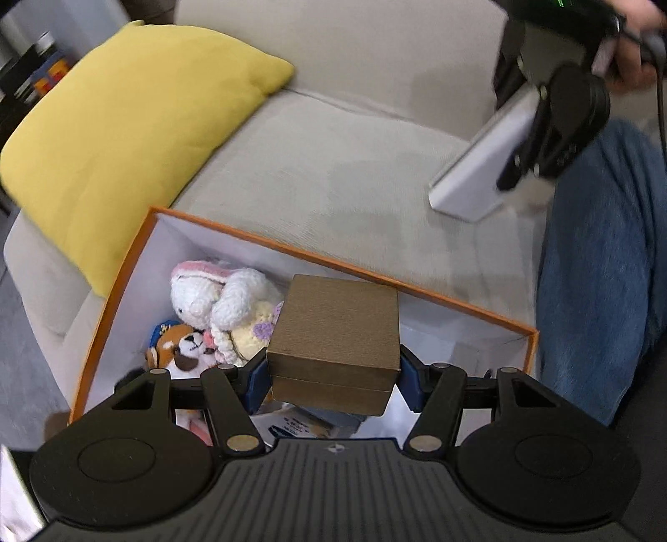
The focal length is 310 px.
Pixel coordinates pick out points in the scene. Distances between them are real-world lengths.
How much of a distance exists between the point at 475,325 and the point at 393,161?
23.7 centimetres

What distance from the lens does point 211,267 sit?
0.272m

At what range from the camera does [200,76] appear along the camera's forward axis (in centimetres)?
35.0

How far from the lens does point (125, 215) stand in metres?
0.327

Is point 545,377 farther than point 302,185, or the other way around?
point 302,185

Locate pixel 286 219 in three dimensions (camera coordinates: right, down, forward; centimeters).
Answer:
(-5.2, -6.6, 33.8)

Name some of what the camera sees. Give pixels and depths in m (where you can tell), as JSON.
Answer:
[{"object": "brown box", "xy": [334, 334], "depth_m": 0.133}, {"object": "orange bin", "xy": [456, 328]}]

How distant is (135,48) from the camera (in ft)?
1.088

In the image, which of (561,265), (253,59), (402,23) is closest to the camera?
(561,265)

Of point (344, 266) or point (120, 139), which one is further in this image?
point (120, 139)

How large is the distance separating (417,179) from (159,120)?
34.1 centimetres

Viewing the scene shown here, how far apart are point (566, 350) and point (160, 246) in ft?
1.219

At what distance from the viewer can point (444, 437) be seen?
0.062 meters

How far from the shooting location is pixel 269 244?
7.80 inches

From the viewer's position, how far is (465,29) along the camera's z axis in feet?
0.801

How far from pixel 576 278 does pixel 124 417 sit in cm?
29.9

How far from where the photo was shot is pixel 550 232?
25.2 centimetres

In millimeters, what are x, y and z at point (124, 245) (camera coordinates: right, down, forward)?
(-269, -43, 337)
